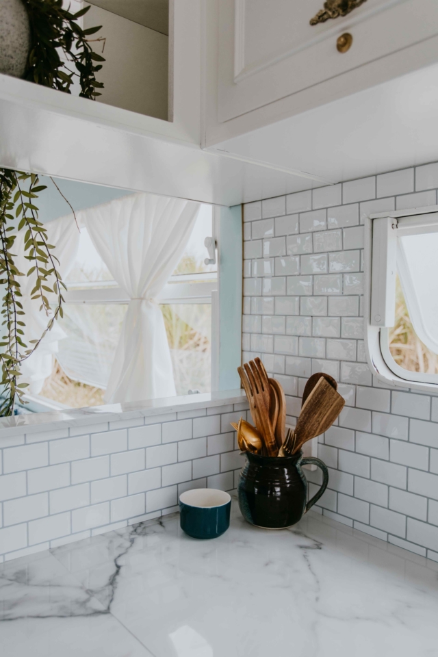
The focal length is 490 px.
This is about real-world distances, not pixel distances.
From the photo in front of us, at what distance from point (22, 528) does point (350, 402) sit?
30.8 inches

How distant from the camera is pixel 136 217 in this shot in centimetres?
234

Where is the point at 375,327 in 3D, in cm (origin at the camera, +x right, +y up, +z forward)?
(37, 0, 116)

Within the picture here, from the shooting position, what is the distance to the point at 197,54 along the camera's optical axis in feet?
3.06

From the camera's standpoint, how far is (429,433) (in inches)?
40.8

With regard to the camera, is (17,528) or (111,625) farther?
(17,528)

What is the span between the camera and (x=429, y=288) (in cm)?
116

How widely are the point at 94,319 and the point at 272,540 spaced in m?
2.16

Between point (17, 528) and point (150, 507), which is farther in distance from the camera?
point (150, 507)

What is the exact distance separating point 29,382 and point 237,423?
228 cm

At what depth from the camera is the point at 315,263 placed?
50.3 inches

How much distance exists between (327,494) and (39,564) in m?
0.69

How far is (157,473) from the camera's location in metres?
1.21

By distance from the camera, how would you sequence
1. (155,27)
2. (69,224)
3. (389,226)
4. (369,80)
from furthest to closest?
1. (69,224)
2. (389,226)
3. (155,27)
4. (369,80)

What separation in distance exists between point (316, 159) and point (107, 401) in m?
1.77

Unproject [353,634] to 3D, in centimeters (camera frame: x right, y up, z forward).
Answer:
(21, -48, 78)

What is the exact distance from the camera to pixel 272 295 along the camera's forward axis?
4.63ft

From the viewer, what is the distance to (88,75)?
0.87 metres

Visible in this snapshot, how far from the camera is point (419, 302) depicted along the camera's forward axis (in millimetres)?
1187

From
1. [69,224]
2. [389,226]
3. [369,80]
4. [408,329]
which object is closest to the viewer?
[369,80]

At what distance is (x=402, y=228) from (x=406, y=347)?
46cm

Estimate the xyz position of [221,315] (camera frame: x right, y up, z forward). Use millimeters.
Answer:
(8, 40, 1568)

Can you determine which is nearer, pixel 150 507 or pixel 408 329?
pixel 150 507
